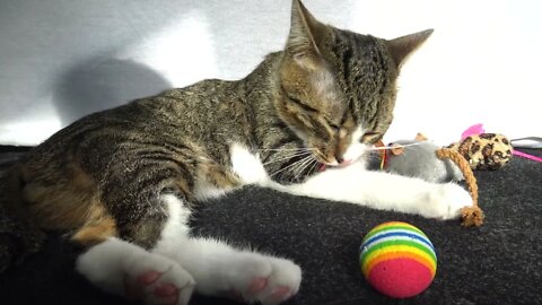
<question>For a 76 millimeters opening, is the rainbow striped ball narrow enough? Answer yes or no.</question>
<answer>yes</answer>
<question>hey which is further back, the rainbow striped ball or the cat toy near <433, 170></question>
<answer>the cat toy</answer>
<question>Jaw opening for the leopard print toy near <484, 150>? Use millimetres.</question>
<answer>26 millimeters</answer>
